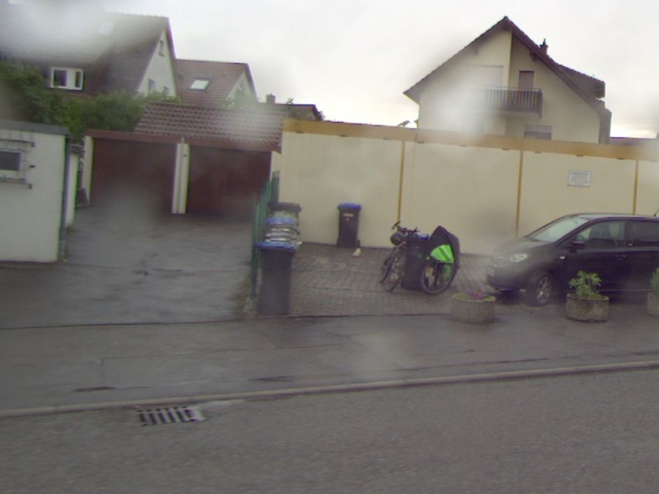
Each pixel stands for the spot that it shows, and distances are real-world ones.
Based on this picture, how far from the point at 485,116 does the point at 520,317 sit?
98.2 feet

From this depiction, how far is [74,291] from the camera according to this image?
1193 centimetres

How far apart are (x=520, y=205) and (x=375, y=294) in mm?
8605

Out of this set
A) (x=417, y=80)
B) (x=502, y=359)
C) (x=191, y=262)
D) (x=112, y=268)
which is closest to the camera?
(x=502, y=359)

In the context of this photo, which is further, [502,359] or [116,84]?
[116,84]

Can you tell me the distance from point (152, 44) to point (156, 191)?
20.1 meters

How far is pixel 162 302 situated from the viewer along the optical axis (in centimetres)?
1144

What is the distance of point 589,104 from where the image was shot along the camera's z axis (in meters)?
38.6

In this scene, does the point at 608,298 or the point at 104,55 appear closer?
the point at 608,298

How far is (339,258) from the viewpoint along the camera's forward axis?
1620 cm

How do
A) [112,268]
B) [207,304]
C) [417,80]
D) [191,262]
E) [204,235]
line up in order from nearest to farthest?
[207,304] < [112,268] < [191,262] < [204,235] < [417,80]

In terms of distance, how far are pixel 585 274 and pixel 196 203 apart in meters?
17.2

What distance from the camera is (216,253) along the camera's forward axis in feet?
55.3

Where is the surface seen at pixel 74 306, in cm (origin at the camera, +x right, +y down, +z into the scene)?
(-318, 73, 1092)

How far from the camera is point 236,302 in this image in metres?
11.5

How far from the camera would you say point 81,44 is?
42602 millimetres

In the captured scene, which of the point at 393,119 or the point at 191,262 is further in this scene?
the point at 393,119

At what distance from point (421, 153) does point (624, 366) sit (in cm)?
1194

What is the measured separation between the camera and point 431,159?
19635 mm

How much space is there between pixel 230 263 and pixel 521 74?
93.1ft

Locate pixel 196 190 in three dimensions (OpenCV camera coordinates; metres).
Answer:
(-4.11, -1.76, 26.35)

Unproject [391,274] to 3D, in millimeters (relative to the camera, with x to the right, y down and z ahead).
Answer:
(1128, 474, 14286)

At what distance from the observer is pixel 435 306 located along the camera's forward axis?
1136cm
